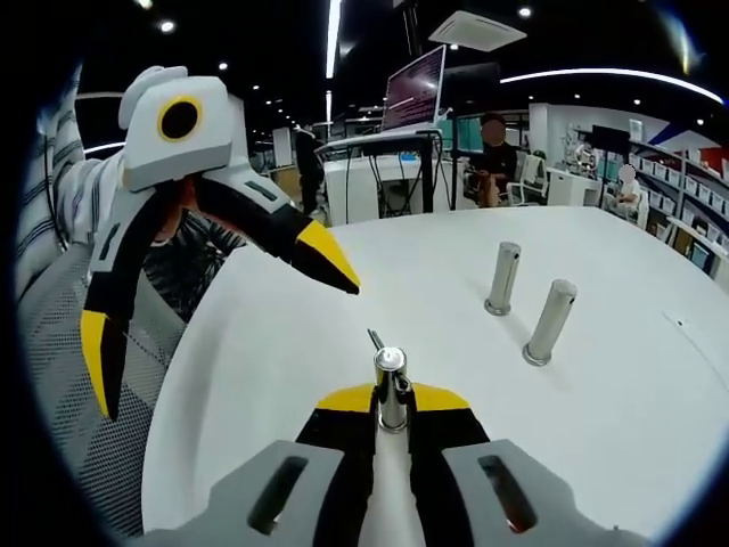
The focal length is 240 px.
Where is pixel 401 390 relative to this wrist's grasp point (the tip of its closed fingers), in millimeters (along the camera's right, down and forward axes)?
(5, -13, -27)

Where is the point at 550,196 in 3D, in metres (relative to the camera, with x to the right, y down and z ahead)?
(2.248, -1.083, 2.481)

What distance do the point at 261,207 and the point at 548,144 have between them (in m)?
6.07

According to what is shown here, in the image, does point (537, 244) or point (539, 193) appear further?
point (539, 193)

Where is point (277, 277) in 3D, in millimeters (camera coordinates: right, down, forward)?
(-134, -1, 293)

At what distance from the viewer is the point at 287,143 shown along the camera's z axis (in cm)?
453.0

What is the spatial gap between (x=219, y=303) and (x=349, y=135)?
5393mm

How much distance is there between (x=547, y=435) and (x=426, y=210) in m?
0.74

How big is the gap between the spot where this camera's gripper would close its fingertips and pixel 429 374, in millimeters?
43

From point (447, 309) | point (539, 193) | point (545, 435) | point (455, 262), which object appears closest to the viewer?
point (545, 435)

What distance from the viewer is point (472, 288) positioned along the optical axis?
24.1 cm

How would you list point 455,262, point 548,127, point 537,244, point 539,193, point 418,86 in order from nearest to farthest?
point 455,262
point 537,244
point 418,86
point 539,193
point 548,127

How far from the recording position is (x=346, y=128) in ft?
14.83

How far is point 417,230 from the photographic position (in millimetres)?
398

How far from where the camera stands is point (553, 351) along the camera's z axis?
0.15 meters

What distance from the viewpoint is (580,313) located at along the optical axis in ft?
0.60

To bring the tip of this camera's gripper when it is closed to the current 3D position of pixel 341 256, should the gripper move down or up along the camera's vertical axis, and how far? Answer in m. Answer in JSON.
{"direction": "up", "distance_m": 0.074}

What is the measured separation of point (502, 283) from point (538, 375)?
85mm

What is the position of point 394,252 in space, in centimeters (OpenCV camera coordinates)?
(1.9, -3.6, 32.9)

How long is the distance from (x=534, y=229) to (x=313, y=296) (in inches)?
16.12

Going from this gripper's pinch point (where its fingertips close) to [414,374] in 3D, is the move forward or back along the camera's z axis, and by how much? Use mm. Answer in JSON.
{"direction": "forward", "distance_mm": 32}

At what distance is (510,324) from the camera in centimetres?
18.9

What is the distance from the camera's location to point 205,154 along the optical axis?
0.338 ft

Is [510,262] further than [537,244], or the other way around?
[537,244]

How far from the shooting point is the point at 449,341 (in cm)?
18.1

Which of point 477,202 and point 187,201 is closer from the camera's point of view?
point 187,201

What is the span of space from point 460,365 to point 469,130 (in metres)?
1.75
